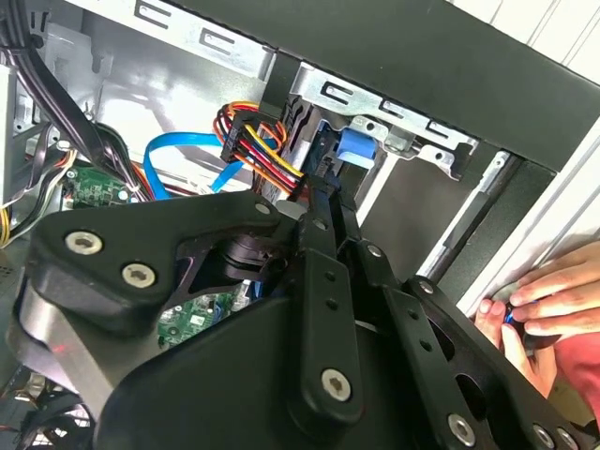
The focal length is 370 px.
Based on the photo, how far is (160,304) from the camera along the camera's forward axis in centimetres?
6.9

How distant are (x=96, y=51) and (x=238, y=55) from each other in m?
0.14

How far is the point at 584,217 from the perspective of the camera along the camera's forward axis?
1.280ft

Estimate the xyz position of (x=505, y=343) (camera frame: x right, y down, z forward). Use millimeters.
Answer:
(221, 128, 392)

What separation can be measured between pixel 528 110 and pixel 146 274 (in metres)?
0.15

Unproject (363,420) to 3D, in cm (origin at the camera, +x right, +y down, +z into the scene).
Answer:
(1.2, 3.6, 6.7)

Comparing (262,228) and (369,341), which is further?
(262,228)

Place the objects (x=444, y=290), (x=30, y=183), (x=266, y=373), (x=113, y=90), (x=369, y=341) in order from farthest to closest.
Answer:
(x=113, y=90), (x=30, y=183), (x=444, y=290), (x=369, y=341), (x=266, y=373)

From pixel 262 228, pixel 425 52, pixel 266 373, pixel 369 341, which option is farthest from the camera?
pixel 425 52

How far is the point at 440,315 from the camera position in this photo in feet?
0.36

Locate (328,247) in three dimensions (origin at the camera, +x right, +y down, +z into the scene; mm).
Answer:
(9, 7, 111)

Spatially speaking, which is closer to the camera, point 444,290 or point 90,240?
point 90,240

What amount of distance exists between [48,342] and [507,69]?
0.540 feet

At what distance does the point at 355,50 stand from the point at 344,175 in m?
0.06

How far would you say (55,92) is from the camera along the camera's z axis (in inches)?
6.75

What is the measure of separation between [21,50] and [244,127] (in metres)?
0.10

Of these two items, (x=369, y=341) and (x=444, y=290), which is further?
(x=444, y=290)

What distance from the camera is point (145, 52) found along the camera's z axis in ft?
0.91

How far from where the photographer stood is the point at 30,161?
228mm

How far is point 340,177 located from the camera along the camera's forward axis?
17.6cm

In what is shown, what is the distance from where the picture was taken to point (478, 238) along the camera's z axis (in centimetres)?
17.3

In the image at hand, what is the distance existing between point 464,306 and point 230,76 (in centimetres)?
35.9

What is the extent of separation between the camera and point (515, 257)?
0.41 metres
